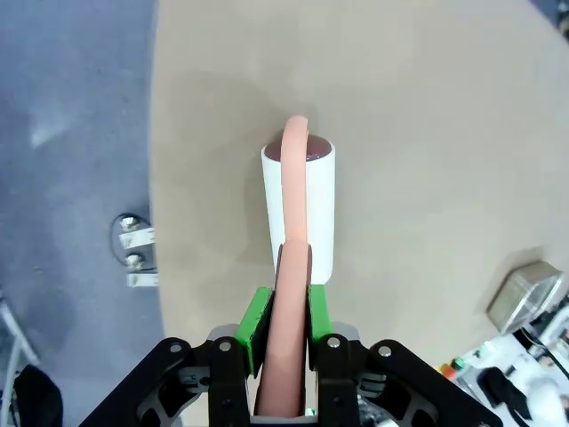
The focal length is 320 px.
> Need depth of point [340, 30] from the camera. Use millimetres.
185 millimetres
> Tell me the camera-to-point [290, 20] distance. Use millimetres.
172 millimetres
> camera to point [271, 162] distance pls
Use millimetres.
182 millimetres
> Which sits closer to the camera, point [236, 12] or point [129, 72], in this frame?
point [236, 12]
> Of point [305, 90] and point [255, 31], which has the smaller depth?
point [255, 31]
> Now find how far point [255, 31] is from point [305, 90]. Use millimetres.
51 millimetres
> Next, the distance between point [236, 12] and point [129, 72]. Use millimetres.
870 millimetres
